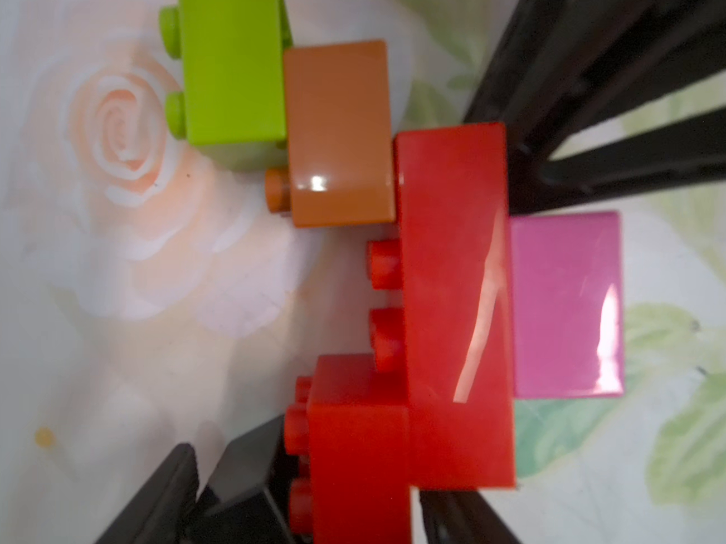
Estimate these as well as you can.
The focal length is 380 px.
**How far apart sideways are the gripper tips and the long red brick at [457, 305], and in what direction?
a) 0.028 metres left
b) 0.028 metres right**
b

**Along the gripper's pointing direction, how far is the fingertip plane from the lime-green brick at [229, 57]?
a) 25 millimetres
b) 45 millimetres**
a

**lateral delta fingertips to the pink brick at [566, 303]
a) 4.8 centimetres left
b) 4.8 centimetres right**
b

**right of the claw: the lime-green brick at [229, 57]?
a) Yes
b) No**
b

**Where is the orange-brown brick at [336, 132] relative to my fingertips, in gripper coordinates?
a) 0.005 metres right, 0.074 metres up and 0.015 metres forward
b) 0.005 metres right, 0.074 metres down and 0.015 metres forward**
a

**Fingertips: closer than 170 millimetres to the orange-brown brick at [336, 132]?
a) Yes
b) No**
a

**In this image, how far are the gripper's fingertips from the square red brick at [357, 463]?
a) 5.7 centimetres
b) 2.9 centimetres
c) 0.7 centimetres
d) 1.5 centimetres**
b

